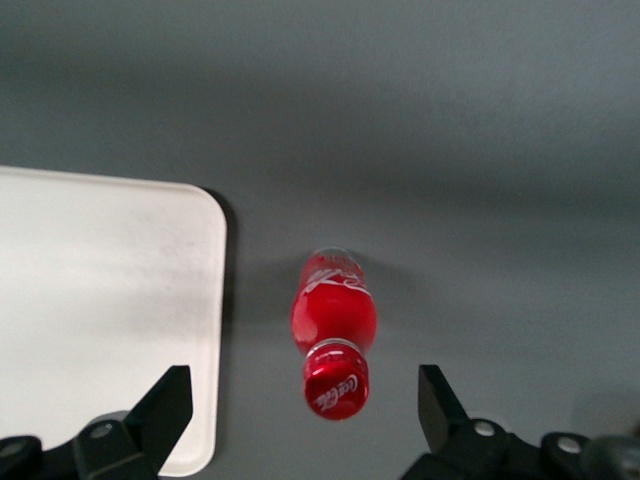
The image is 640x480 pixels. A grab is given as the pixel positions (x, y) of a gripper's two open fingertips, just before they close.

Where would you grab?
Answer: [[282, 361], [386, 352]]

